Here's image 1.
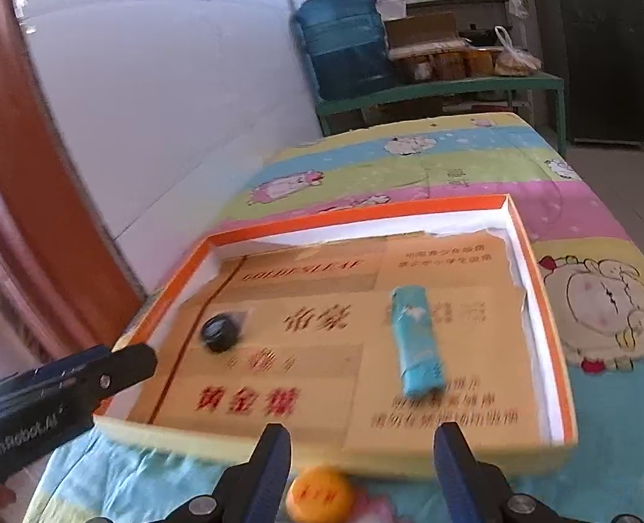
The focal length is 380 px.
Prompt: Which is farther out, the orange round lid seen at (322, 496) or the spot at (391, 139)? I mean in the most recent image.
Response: The spot at (391, 139)

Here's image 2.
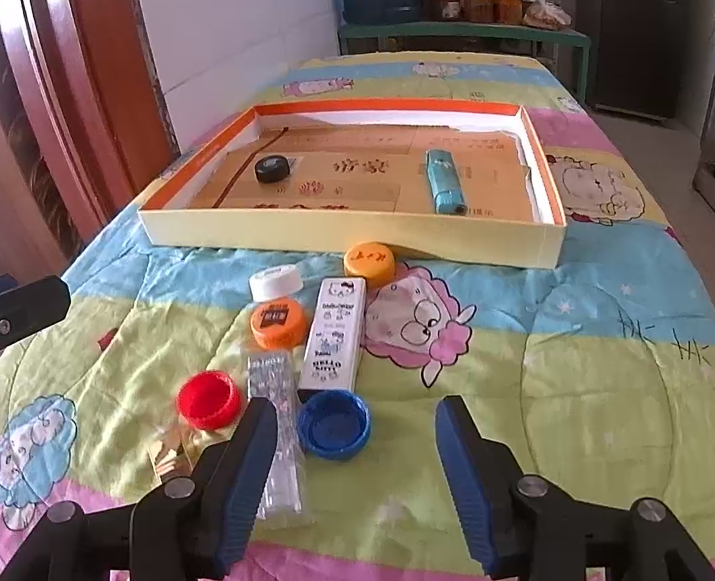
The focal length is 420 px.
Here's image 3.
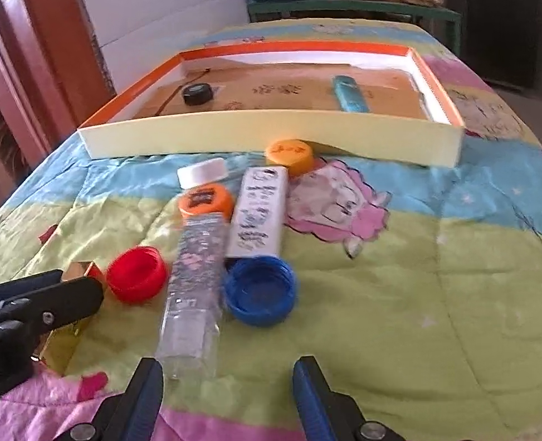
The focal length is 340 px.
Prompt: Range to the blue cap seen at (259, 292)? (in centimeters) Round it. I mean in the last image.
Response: Approx. 15 cm

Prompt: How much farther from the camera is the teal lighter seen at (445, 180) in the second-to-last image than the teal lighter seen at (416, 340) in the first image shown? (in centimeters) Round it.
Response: 9 cm

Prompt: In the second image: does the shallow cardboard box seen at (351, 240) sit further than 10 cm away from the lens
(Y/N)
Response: Y

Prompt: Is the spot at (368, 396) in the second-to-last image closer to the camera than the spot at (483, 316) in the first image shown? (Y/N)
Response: Y

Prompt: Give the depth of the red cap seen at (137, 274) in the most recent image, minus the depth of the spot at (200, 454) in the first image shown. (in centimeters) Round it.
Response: -3 cm

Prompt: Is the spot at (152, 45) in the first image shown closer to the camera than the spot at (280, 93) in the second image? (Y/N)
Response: Y

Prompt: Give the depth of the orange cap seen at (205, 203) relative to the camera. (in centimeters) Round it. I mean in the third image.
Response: Approx. 19 cm

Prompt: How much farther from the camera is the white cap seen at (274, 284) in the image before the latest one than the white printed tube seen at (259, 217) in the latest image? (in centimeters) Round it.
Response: 5 cm

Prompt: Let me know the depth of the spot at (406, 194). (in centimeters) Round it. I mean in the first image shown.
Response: Approx. 42 cm

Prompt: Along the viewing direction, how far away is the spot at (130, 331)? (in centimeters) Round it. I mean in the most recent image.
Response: Approx. 14 cm

